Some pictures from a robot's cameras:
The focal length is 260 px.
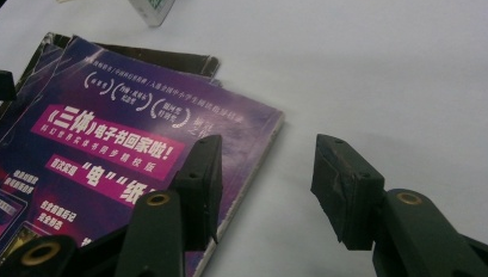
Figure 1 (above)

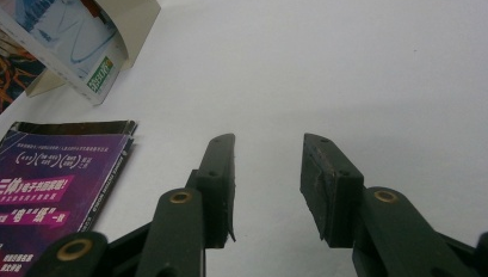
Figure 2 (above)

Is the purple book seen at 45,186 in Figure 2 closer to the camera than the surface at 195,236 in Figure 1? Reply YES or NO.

NO.

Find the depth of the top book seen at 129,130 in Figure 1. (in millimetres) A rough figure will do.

162 millimeters.

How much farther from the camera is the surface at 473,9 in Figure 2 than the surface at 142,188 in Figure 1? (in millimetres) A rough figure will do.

28 millimeters.

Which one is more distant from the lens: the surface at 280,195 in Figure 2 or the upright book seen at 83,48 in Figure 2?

The upright book seen at 83,48 in Figure 2.

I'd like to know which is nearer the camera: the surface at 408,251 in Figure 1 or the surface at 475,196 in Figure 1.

The surface at 408,251 in Figure 1.

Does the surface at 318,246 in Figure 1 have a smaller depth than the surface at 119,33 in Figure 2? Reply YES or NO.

YES.

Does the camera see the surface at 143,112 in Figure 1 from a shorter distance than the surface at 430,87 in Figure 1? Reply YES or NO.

NO.

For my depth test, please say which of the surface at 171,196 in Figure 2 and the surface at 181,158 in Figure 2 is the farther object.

The surface at 181,158 in Figure 2.

